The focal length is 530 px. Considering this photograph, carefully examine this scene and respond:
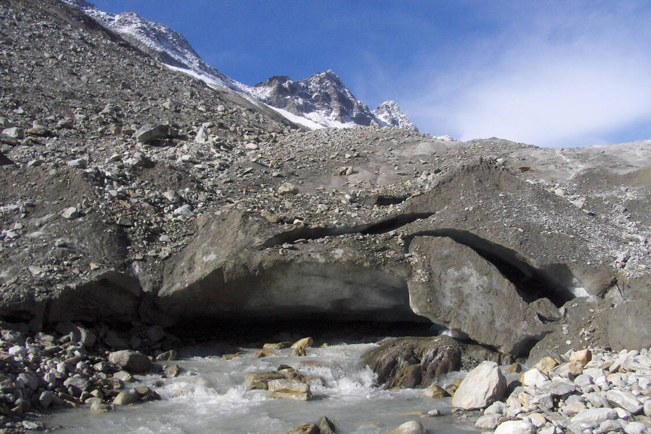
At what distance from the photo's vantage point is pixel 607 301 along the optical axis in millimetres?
8055

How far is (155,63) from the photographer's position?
933 inches

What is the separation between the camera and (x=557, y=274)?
8672 mm

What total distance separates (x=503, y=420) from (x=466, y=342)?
8.51 ft

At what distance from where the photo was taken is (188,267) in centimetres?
922

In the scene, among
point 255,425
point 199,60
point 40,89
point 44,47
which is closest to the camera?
point 255,425

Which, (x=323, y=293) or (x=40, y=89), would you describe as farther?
(x=40, y=89)

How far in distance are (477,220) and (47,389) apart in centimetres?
706

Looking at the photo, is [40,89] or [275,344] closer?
[275,344]

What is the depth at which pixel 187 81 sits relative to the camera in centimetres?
2147

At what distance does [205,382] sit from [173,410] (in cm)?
88

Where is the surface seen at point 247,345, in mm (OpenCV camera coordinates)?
(-1359, 2253, 9344)

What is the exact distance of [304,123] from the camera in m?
50.3

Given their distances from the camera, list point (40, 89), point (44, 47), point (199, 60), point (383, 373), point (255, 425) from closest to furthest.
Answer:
point (255, 425)
point (383, 373)
point (40, 89)
point (44, 47)
point (199, 60)

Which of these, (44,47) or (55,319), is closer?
(55,319)

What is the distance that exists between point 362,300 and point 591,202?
215 inches

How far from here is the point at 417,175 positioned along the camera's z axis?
40.8 ft

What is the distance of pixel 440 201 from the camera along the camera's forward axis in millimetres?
10141

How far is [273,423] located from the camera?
6.09 metres

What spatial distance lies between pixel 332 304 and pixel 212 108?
10766mm

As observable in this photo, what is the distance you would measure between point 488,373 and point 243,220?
490 centimetres

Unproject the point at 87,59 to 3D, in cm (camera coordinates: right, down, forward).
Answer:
(-876, -580, 1964)

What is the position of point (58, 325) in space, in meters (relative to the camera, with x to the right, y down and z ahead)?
(-4.05, 1.64, 8.11)
